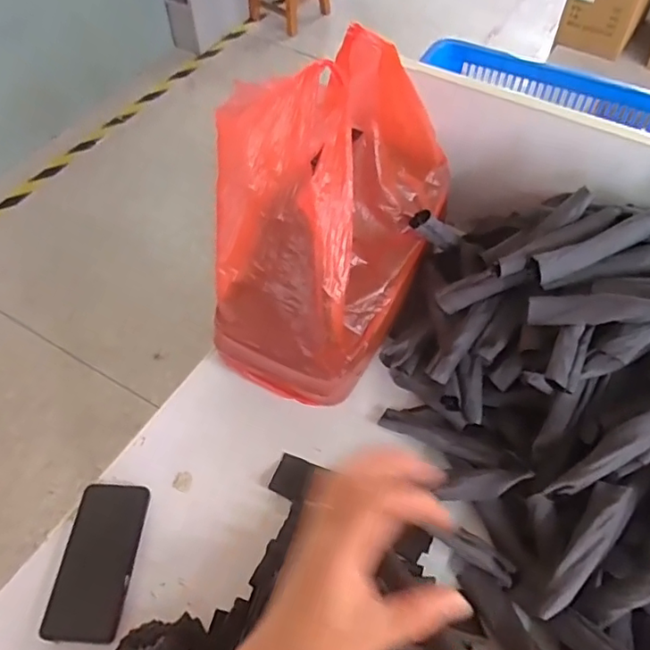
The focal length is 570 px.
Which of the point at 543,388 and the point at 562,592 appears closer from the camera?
the point at 562,592

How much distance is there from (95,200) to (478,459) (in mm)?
1981

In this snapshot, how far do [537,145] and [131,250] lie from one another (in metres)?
1.579

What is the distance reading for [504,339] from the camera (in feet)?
2.223

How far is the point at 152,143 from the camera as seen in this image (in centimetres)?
237.4

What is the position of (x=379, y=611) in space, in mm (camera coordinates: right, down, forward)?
(32, 167, 333)

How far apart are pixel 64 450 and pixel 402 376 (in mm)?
1297

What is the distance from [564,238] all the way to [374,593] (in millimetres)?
470

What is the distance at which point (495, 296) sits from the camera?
0.694 m

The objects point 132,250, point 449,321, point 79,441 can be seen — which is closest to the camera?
point 449,321

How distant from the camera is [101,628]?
1.935 ft

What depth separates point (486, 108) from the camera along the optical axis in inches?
32.15

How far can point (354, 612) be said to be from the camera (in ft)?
1.074

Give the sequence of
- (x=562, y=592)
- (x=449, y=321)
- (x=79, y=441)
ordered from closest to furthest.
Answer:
(x=562, y=592) → (x=449, y=321) → (x=79, y=441)

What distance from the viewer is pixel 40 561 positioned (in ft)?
2.106

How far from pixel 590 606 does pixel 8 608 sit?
0.610m

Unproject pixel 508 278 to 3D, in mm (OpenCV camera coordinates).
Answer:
(212, -54, 658)

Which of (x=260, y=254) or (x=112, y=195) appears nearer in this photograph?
(x=260, y=254)

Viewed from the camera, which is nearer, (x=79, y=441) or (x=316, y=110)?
(x=316, y=110)

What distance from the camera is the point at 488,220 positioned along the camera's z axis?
886 millimetres

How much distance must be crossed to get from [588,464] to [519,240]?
283 millimetres

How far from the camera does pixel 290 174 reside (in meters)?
0.612

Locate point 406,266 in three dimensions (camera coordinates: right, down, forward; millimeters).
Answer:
(104, -75, 728)
